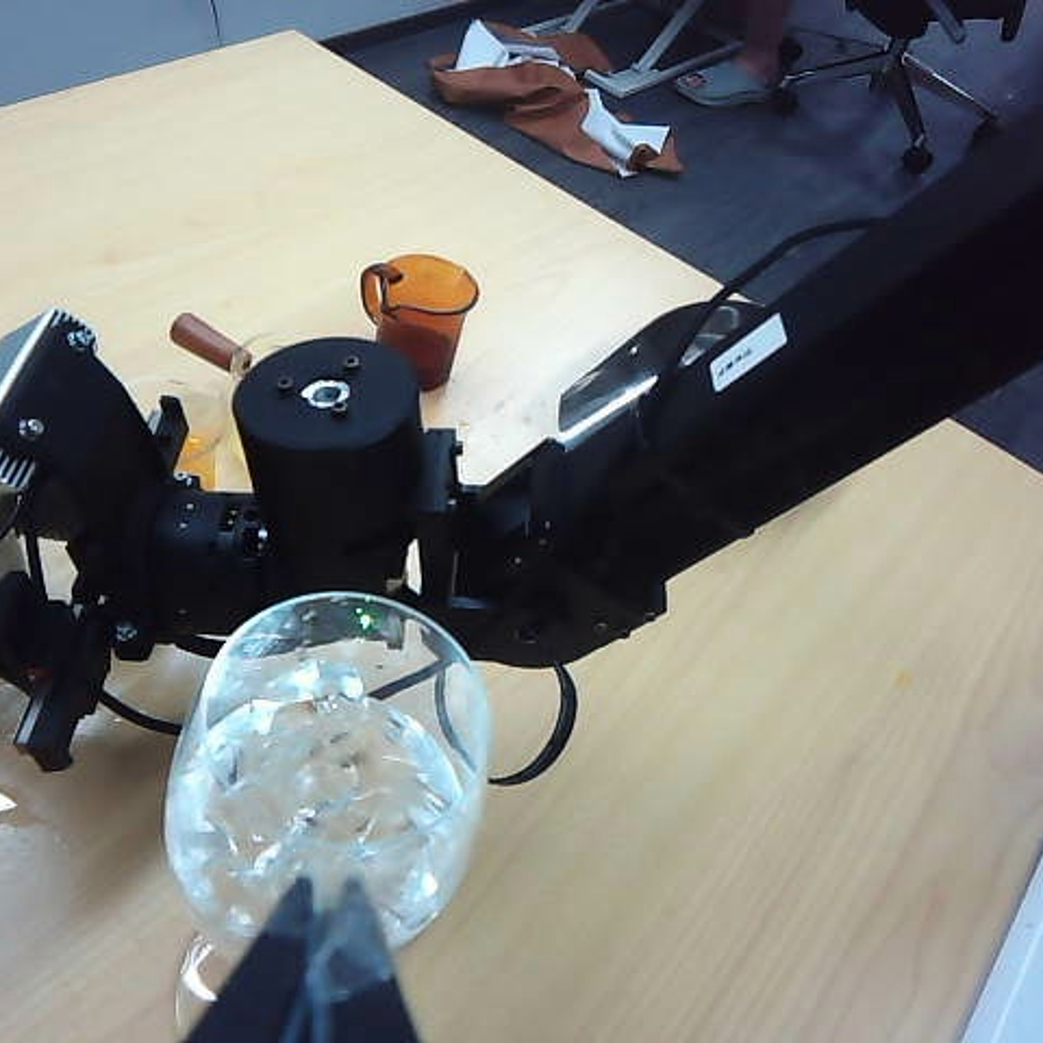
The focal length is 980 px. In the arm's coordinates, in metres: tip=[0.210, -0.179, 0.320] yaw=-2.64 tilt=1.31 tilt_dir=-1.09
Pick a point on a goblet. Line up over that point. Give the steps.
Goblet: at (331, 761)
Spot straight below the gripper: below the picture
Offset right in the picture ~ -0.003 m
Offset up in the picture ~ 0.087 m
Picture right, in the arm's axes = (cos(yaw), sin(yaw)) = (cos(-2.64), sin(-2.64)) = (-0.877, -0.481)
Picture up, in the arm's axes = (-sin(yaw), cos(yaw)) = (0.481, -0.877)
Move = offset right * picture right + offset up * picture up = -0.003 * (-0.877, -0.481) + 0.087 * (0.481, -0.877) = (0.044, -0.075) m
Goal = tip + move = (0.210, -0.179) + (0.044, -0.075) = (0.254, -0.254) m
Distance to move = sqrt(0.044**2 + (-0.075)**2) = 0.087 m
Lined up already (within 0.02 m)? 0.087 >= 0.02, so no
